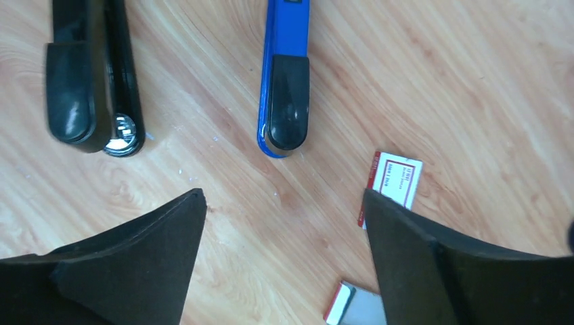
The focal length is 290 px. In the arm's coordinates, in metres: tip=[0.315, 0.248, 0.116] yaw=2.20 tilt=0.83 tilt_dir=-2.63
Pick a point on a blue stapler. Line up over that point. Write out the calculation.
Blue stapler: at (283, 101)
Where the gripper would land: (263, 176)
Error right in the image ≈ 0.010 m
Error up in the image ≈ 0.055 m
Image right, in the arm's axes = (cos(yaw), sin(yaw)) = (cos(2.20), sin(2.20)) = (-0.589, 0.808)
Image up, in the arm's axes = (-sin(yaw), cos(yaw)) = (-0.808, -0.589)
Move = error right · image right + error up · image up = 0.010 · (-0.589, 0.808) + 0.055 · (-0.808, -0.589) = (-0.050, -0.024) m
Target = tip + move = (0.315, 0.248) + (-0.050, -0.024) = (0.265, 0.224) m
Length of the move = √((-0.050)² + (-0.024)²) = 0.055 m
Already lined up (within 0.02 m)? 0.055 ≥ 0.02, so no
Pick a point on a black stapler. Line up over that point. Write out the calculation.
Black stapler: at (92, 96)
Where the gripper would land: (263, 176)
Error right in the image ≈ -0.105 m
Error up in the image ≈ 0.056 m
Image right, in the arm's axes = (cos(yaw), sin(yaw)) = (cos(2.20), sin(2.20)) = (-0.589, 0.808)
Image up, in the arm's axes = (-sin(yaw), cos(yaw)) = (-0.808, -0.589)
Move = error right · image right + error up · image up = -0.105 · (-0.589, 0.808) + 0.056 · (-0.808, -0.589) = (0.017, -0.118) m
Target = tip + move = (0.315, 0.248) + (0.017, -0.118) = (0.332, 0.130) m
Length of the move = √(0.017² + (-0.118)²) = 0.119 m
Already lined up (within 0.02 m)? 0.119 ≥ 0.02, so no
